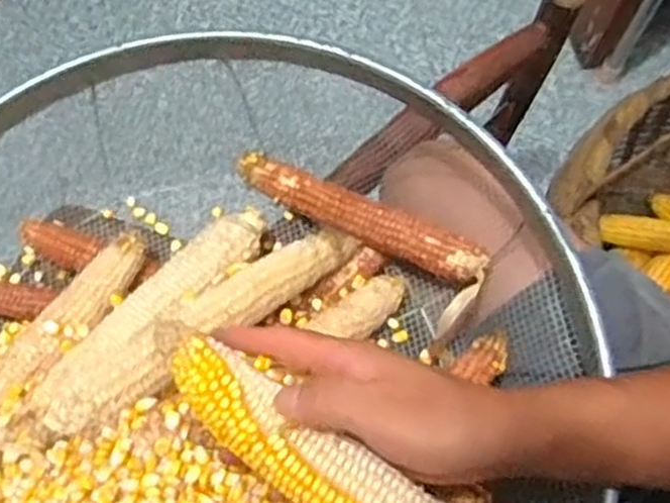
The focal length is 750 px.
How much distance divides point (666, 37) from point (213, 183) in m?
0.677

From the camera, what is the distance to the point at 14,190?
40.50 inches

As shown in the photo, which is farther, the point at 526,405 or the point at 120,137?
the point at 120,137

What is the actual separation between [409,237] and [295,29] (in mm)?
663

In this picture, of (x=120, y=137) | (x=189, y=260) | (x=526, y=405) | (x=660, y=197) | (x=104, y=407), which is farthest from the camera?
(x=120, y=137)

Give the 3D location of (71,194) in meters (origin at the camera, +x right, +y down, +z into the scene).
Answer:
(-0.364, -0.079, 1.022)

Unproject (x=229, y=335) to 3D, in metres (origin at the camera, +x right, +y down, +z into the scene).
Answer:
(-0.059, 0.047, 0.421)

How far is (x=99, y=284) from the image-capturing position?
52.1 cm

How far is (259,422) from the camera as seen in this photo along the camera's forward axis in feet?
1.287

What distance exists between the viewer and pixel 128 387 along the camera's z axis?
47.0 centimetres

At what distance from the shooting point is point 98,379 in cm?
46.5

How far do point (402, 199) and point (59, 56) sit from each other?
0.718 m

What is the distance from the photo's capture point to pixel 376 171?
625mm

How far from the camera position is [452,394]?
0.374m

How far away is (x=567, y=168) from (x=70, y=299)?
0.477 meters

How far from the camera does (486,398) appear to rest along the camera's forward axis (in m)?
0.379

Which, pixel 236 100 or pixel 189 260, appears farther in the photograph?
pixel 236 100

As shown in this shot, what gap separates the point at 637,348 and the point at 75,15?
94.5 cm

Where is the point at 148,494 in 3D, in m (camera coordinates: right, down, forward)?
(-0.114, 0.148, 0.454)

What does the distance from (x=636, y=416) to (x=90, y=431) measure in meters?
0.311

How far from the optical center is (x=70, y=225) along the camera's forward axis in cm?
58.2

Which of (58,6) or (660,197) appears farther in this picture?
(58,6)

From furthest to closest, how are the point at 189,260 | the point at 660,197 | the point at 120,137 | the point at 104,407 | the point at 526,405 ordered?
1. the point at 120,137
2. the point at 660,197
3. the point at 189,260
4. the point at 104,407
5. the point at 526,405
